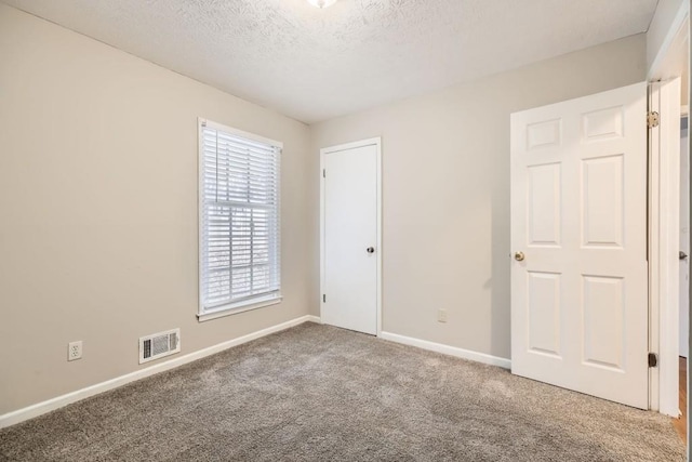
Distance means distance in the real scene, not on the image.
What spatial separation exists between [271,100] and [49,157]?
1870 mm

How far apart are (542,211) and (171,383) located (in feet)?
9.88

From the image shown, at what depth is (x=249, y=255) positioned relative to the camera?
3.28 metres

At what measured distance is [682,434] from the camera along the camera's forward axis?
5.82 feet

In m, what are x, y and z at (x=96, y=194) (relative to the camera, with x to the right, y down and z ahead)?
(-1.74, -0.26, 2.23)

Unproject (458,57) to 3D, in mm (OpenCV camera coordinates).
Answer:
(862, -1319, 2434)

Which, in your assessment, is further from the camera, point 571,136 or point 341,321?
point 341,321

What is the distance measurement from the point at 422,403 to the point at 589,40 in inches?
107

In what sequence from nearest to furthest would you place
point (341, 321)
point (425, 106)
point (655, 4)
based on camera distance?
point (655, 4), point (425, 106), point (341, 321)

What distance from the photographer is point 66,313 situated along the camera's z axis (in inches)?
82.1

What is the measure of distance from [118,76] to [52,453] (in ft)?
7.79

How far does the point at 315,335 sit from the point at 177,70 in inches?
109

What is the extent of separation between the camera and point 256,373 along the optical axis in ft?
8.27

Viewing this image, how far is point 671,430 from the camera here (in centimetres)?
180

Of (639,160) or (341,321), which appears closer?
(639,160)

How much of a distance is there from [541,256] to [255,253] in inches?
102

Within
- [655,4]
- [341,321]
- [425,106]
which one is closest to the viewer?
[655,4]

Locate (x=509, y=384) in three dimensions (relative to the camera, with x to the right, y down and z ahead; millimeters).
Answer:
(1194, 1119, 2326)

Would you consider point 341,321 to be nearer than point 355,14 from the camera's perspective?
No

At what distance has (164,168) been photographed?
2.60 metres

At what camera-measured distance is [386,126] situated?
332 cm

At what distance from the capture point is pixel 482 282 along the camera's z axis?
275 centimetres

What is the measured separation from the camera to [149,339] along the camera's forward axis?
2.49m
